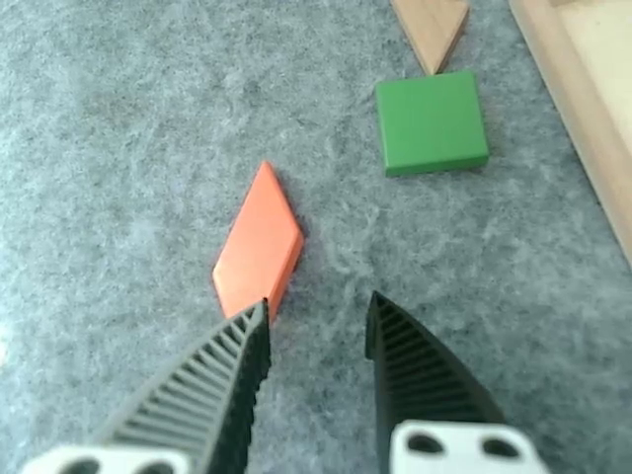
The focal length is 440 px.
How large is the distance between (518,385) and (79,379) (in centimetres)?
13.9

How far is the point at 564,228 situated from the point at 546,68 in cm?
5.4

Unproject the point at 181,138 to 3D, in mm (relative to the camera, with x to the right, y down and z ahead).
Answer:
(-50, -38, 169)

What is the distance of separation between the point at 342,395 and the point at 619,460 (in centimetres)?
7.8

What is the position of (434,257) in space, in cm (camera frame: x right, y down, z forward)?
(3.8, 0.6, 14.2)

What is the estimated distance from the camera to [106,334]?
0.15m

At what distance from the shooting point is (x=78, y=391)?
149 mm

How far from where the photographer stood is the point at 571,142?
0.476ft

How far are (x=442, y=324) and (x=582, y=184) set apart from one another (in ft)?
0.21

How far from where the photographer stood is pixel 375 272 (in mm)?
144

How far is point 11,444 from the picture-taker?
147 millimetres

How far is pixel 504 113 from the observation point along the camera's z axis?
0.496 ft

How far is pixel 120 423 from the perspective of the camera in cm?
8.3

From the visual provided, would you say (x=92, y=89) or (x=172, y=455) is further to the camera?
(x=92, y=89)

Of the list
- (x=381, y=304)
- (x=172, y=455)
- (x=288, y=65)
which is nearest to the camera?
(x=172, y=455)

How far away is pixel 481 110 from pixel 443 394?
10.6 centimetres

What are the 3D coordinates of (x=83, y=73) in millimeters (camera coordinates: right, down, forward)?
(-95, -69, 186)

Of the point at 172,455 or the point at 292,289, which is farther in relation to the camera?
the point at 292,289

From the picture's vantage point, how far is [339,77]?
16.5 centimetres

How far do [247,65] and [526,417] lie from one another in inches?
6.01

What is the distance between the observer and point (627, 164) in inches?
5.19

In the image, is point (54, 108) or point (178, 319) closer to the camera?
point (178, 319)

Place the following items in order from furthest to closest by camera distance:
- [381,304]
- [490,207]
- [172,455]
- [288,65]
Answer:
1. [288,65]
2. [490,207]
3. [381,304]
4. [172,455]
